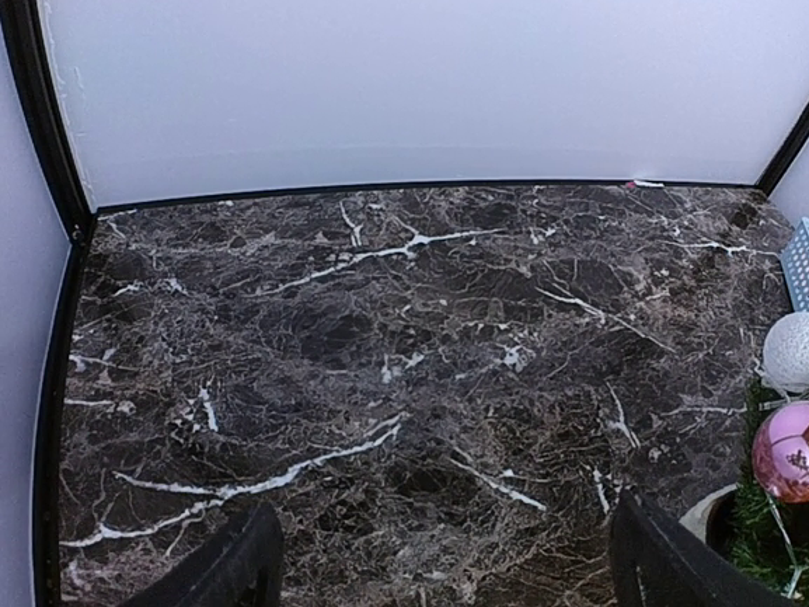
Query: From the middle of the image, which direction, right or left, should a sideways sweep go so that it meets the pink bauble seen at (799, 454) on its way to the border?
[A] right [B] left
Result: A
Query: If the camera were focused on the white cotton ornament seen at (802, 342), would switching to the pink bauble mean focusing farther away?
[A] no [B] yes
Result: A
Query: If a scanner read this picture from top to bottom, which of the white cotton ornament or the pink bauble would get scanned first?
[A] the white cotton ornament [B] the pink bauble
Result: A
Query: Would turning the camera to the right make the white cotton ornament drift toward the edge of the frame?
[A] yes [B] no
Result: B
